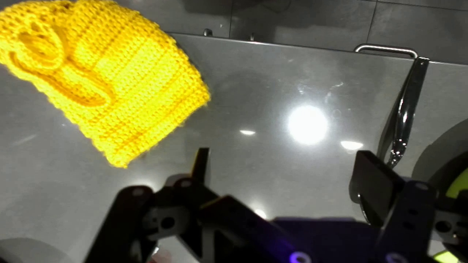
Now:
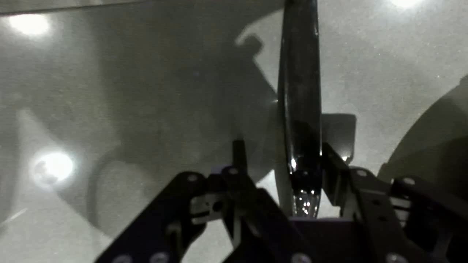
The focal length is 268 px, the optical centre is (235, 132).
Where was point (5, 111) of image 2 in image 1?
[267, 89]
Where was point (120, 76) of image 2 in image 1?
[326, 83]
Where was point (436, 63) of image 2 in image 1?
out of view
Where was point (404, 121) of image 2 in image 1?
[448, 128]
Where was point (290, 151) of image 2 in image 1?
[394, 131]
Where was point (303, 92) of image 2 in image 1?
[408, 106]
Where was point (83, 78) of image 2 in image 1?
[308, 81]
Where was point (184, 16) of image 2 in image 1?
[365, 62]
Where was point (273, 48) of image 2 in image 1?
[399, 84]
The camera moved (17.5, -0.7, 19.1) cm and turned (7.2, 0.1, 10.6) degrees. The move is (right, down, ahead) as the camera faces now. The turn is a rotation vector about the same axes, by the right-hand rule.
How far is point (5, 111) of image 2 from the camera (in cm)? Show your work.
Same point in image 1: (267, 89)
Lens distortion: small
Corrected for the turn = (267, 89) rotated by (-7.2, -0.1, -10.6) degrees = (261, 118)
Parallax in x = 261 − 5 = 256 px
Pixels from centre = 261 − 235 = 26 px
Depth = (focal length × move right − pixels from centre × move ahead) ÷ parallax = (268 × 17.5 − 26 × 19.1) ÷ 256 = (4690 − 496.6) ÷ 256 = 4193.4 ÷ 256 = 16.4 cm
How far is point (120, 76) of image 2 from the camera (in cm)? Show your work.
Same point in image 1: (326, 83)
Lens distortion: small
Corrected for the turn = (326, 83) rotated by (-7.2, -0.1, -10.6) degrees = (317, 102)
Parallax in x = 317 − 120 = 197 px
Pixels from centre = 317 − 235 = 82 px
Depth = (focal length × move right − pixels from centre × move ahead) ÷ parallax = (268 × 17.5 − 82 × 19.1) ÷ 197 = (4690 − 1566.2) ÷ 197 = 3123.8 ÷ 197 = 15.9 cm
